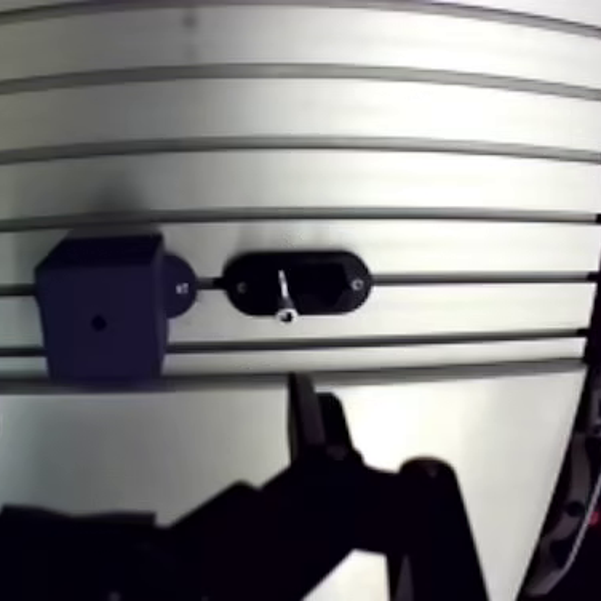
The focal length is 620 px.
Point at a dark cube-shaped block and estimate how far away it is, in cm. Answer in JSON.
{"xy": [101, 272], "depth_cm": 36.2}
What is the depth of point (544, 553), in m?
0.556
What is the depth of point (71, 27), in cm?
36.5
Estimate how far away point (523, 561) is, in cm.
55.2
